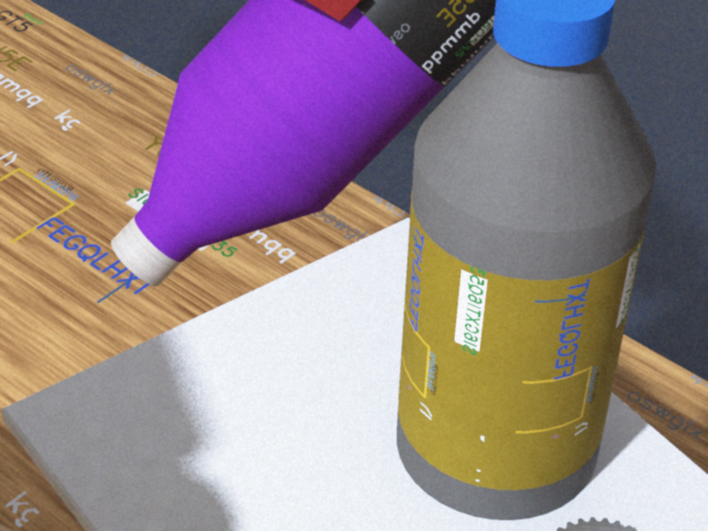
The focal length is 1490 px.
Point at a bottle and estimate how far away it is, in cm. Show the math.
Position in the image: (520, 265)
Edge pixels: (408, 249), (636, 266)
Size in pixels = √((636 − 408)² + (266 − 249)²) = 229 px
Real size ≈ 6.5 cm
Distance = focal length × real size / size in pixels = 1490 × 6.5 / 229 = 42.3 cm
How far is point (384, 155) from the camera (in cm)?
219.6
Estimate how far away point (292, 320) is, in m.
0.535
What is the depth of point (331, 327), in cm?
53.3
